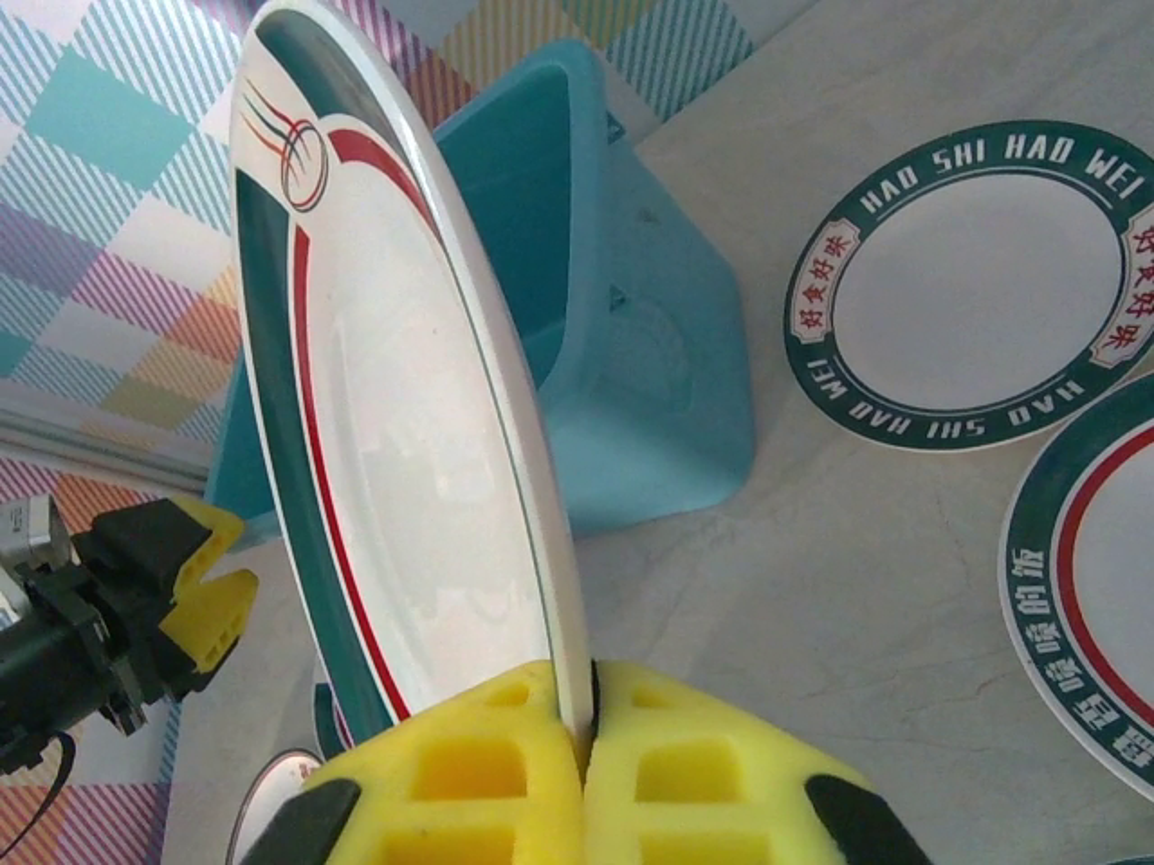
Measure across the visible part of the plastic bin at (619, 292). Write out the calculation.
True size ≈ 26.4 cm
Edges: (532, 55), (690, 509)
Size in the image = √((690 − 532)² + (509 − 55)²) = 481 px
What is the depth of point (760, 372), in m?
0.433
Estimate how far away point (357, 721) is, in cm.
19.4
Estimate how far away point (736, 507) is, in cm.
41.2
